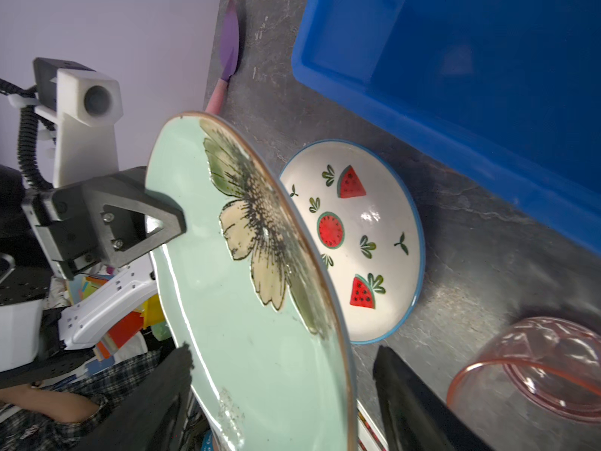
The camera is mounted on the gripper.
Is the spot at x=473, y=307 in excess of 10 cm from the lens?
Yes.
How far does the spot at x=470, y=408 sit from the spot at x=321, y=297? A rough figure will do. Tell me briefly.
I get 25 cm.
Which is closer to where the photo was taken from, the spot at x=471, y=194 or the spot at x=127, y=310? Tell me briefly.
The spot at x=471, y=194 is nearer the lens.
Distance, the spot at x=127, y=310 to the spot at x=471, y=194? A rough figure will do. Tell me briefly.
roughly 47 cm
